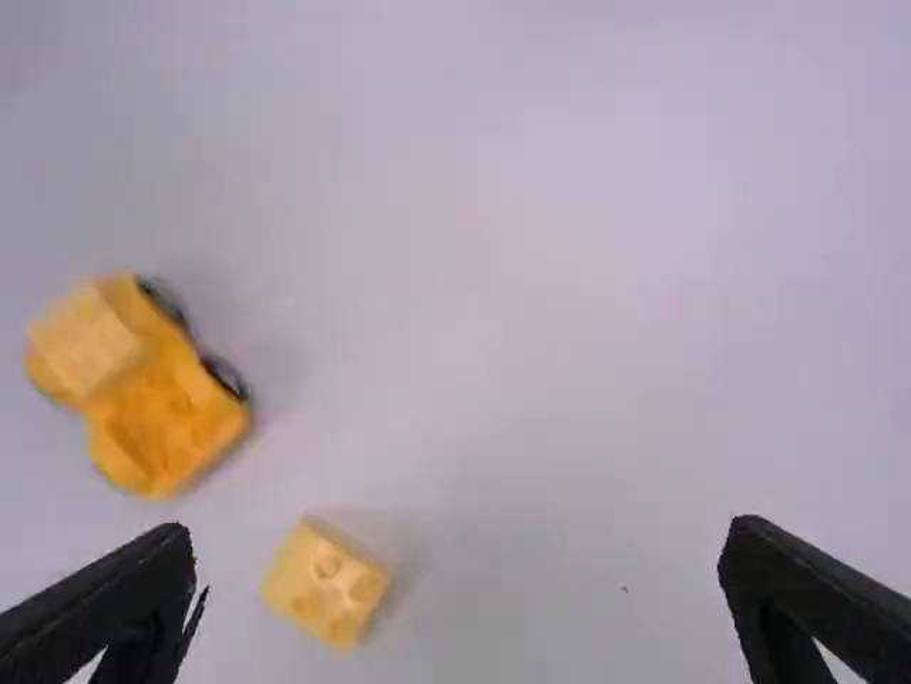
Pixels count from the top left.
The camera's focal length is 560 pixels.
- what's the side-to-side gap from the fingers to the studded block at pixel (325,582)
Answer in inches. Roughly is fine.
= left: 2
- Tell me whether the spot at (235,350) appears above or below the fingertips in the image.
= above
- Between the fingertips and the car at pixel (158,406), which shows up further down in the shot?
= the fingertips
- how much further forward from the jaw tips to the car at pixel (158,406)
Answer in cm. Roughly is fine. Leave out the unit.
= 13
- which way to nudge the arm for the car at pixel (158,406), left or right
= left
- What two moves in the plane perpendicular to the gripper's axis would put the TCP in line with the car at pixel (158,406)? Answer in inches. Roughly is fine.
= left: 5; down: 2
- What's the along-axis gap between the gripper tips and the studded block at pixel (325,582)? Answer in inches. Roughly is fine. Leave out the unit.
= 3
